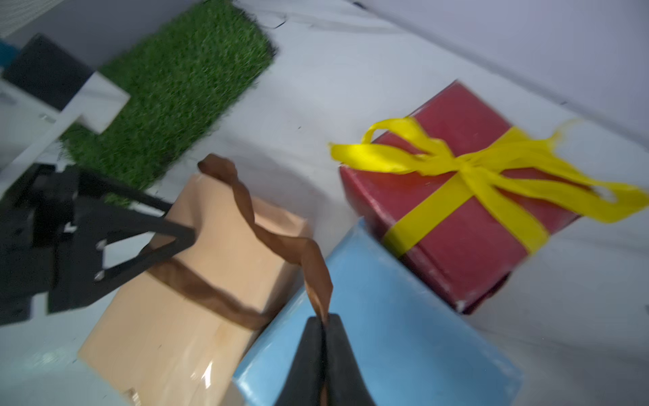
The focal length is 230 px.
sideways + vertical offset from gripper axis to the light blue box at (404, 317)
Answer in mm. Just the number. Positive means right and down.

(54, 43)

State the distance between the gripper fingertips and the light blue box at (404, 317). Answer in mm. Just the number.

79

